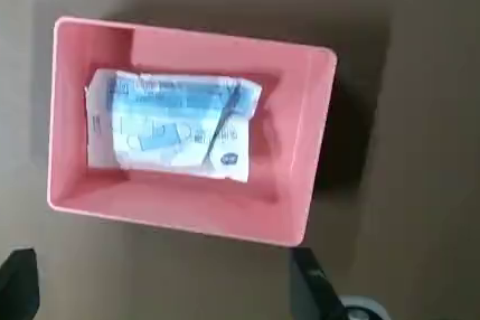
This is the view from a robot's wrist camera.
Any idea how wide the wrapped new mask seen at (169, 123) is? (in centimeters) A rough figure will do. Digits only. 14
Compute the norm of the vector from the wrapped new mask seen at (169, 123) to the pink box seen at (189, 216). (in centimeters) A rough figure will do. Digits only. 12
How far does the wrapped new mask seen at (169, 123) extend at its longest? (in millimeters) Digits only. 224
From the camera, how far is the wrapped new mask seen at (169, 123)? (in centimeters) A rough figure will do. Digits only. 59
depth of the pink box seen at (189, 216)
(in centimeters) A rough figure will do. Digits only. 56
